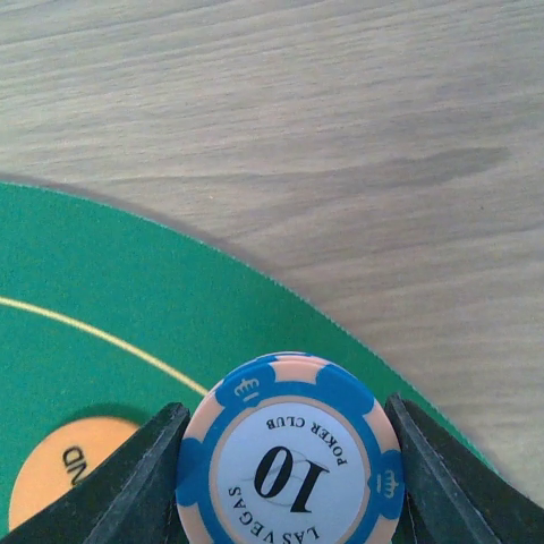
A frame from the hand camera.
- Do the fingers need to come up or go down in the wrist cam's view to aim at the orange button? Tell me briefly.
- Go down.
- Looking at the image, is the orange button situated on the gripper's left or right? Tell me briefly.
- I'm going with left.
